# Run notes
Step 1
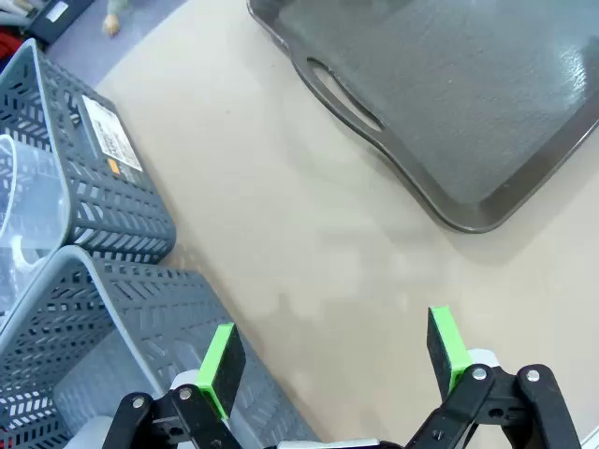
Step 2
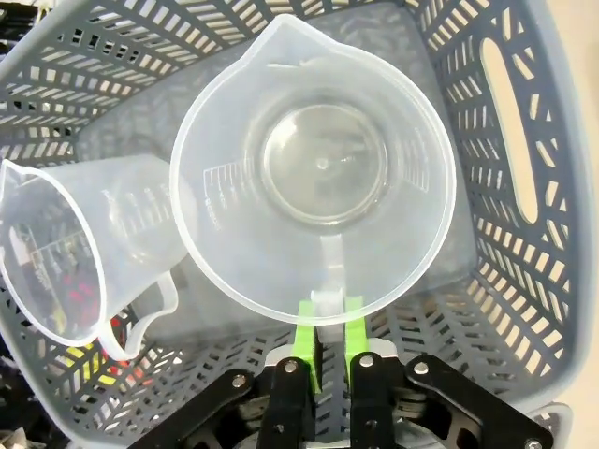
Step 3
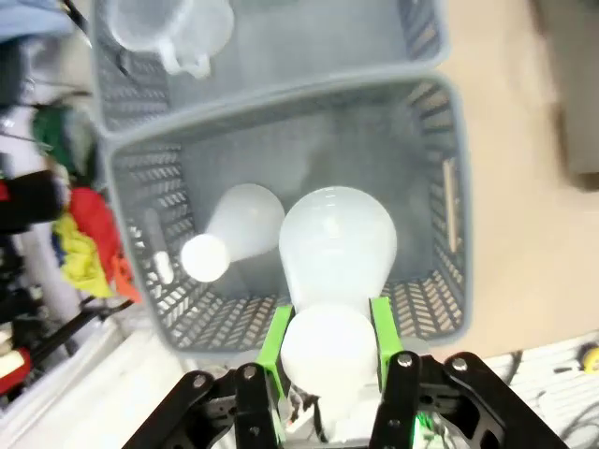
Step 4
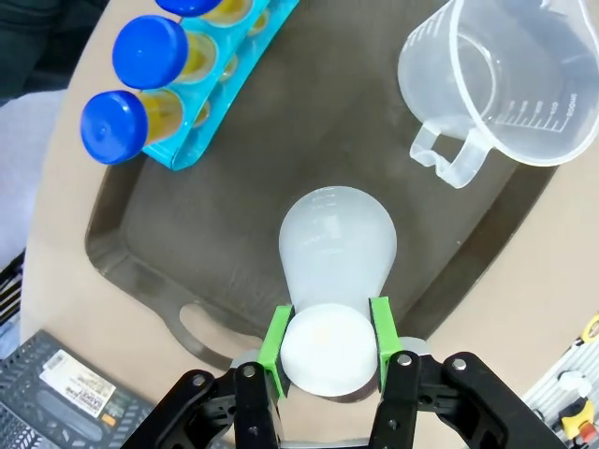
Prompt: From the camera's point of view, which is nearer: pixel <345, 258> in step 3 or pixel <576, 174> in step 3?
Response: pixel <345, 258> in step 3

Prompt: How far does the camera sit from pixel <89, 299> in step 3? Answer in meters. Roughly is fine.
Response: about 1.55m

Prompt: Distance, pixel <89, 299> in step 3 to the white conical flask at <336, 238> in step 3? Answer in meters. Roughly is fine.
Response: about 1.83m

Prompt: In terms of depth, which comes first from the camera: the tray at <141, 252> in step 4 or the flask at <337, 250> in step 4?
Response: the flask

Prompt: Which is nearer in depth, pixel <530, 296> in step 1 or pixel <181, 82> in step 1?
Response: pixel <530, 296> in step 1

